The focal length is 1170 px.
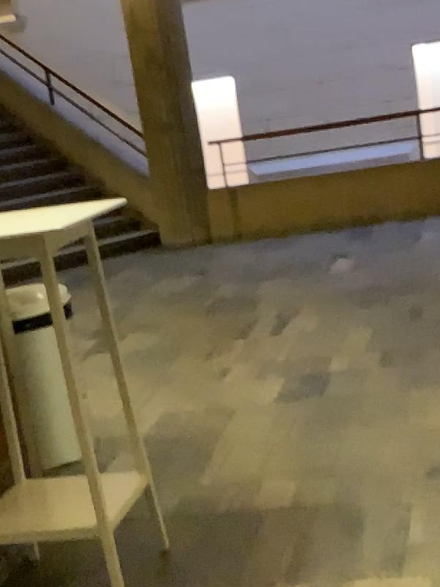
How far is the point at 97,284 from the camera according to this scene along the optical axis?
377 cm

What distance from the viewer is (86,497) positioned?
3.61 m

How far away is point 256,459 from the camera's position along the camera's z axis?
15.1 ft

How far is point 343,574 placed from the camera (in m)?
3.46

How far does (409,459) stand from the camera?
4.35 m
